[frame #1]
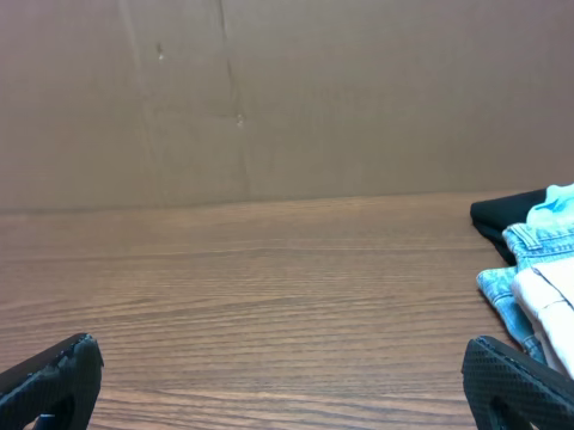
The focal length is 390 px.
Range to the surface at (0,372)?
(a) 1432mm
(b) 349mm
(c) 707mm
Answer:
b
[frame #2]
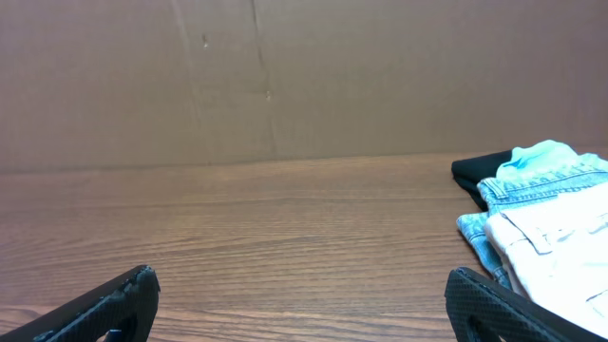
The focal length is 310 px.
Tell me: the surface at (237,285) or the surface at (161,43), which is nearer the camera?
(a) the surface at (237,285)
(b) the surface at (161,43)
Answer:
a
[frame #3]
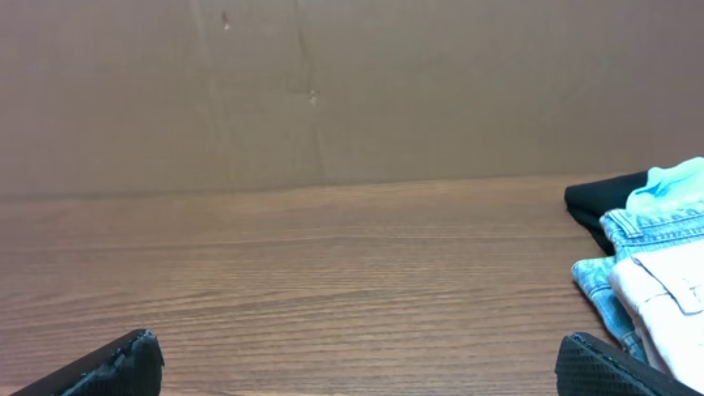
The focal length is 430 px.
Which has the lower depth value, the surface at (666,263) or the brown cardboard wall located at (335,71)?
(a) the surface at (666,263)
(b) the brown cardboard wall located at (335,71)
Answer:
a
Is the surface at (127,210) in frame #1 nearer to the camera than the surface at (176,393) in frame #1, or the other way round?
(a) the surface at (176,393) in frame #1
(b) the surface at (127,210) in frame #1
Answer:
a
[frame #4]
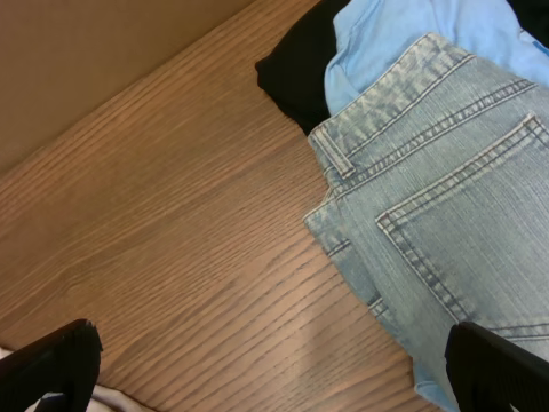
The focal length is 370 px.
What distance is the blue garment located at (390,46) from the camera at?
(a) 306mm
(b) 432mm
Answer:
a
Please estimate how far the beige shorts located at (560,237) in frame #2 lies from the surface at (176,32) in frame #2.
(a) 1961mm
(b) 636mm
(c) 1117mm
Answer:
b
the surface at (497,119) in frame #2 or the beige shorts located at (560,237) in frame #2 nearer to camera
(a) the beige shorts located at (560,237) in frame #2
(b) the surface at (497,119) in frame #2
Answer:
a
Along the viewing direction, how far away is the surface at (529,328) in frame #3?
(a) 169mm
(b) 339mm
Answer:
b
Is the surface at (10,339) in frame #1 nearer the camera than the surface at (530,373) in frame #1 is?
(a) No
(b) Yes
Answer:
a
